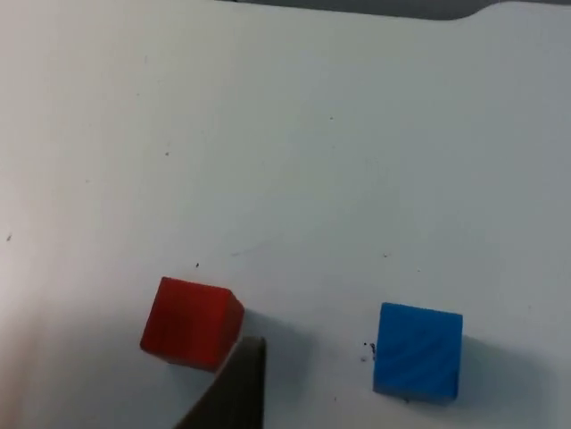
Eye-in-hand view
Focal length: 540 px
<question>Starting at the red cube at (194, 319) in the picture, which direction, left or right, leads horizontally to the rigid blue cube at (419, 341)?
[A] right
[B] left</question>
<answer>A</answer>
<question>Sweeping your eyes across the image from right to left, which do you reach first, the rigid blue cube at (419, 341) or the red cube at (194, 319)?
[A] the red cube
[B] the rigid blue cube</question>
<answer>B</answer>
